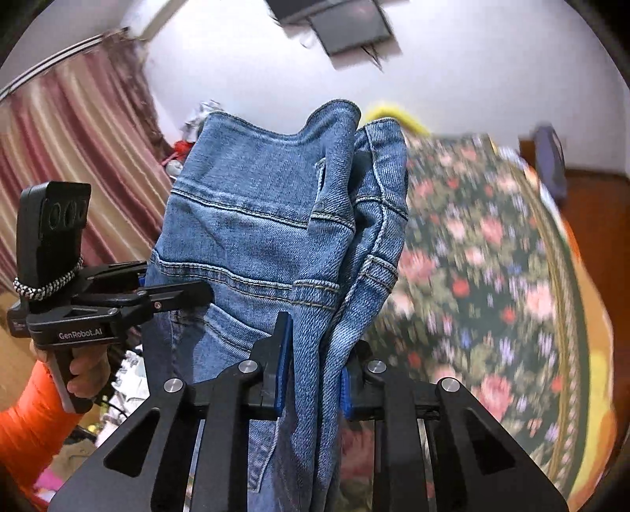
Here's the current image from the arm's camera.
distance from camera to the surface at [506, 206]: 0.343 m
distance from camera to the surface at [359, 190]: 0.105 m
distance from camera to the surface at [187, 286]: 0.142 m
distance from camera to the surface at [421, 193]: 0.513 m
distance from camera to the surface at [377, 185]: 0.102 m
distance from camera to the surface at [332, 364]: 0.083 m
